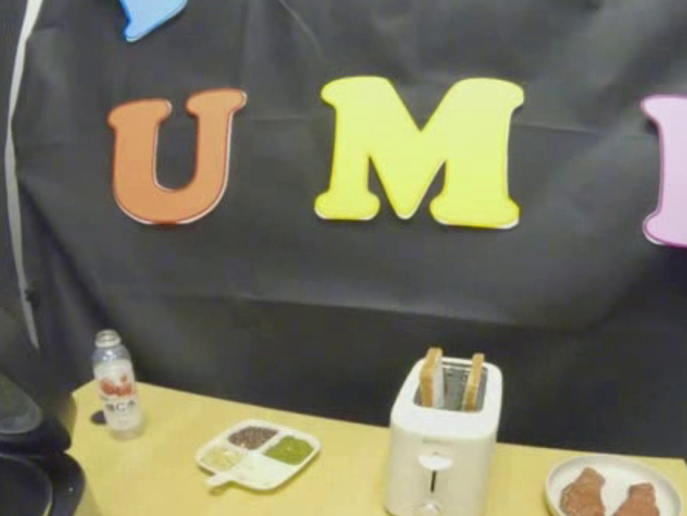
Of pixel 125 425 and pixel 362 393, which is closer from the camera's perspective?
pixel 125 425

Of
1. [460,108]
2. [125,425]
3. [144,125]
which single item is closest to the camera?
[125,425]

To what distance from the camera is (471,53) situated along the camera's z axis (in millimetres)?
831

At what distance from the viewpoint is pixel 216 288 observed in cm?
98.0

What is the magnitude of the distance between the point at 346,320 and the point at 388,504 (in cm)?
42.7

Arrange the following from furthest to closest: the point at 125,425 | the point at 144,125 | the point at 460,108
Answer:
the point at 144,125 → the point at 460,108 → the point at 125,425

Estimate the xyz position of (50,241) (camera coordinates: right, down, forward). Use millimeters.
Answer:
(-700, -79, 1052)

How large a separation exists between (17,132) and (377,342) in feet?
3.304

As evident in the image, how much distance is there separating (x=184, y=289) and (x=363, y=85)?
0.575 meters

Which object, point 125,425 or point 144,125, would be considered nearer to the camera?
point 125,425

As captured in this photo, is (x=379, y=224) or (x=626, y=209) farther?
(x=379, y=224)

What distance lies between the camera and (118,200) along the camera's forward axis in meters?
0.997

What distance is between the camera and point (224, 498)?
58.6 centimetres

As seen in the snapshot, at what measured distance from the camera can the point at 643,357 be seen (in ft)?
2.445

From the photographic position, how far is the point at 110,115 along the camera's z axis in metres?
0.984

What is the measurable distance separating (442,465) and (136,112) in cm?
96.0

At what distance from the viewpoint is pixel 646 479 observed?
0.558m

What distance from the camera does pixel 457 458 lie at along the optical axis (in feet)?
1.644

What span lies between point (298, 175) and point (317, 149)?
0.065 meters

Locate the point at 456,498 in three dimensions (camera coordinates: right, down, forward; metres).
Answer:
(0.130, 0.313, 0.507)

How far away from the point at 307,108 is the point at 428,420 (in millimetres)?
676

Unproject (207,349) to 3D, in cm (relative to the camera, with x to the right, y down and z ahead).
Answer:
(-28.5, 20.7, 99.4)

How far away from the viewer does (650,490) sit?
20.74 inches
